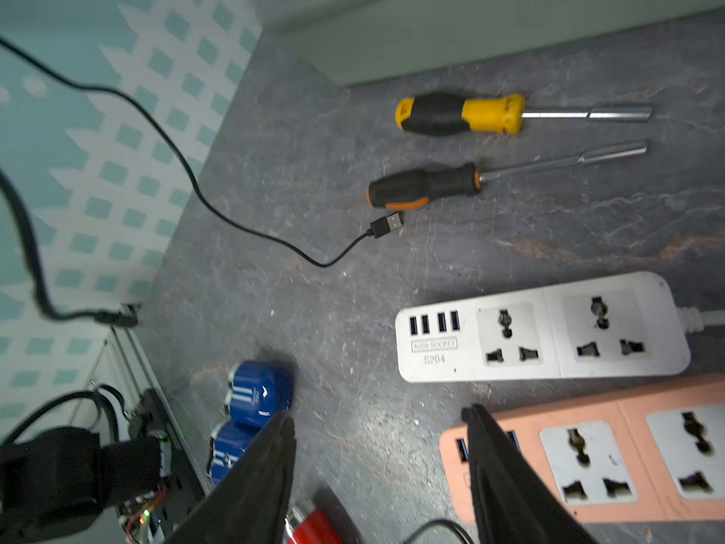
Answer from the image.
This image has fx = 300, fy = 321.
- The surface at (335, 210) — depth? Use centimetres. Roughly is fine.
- About 33 centimetres from the camera.
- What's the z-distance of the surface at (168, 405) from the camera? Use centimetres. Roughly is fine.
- I'd say 44 centimetres.
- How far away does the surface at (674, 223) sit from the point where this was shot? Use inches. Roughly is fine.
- Maybe 7 inches.
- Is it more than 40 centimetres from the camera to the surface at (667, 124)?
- No
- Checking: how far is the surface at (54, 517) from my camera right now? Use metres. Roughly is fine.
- It's roughly 0.30 metres from the lens.
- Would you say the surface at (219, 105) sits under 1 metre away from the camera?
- Yes
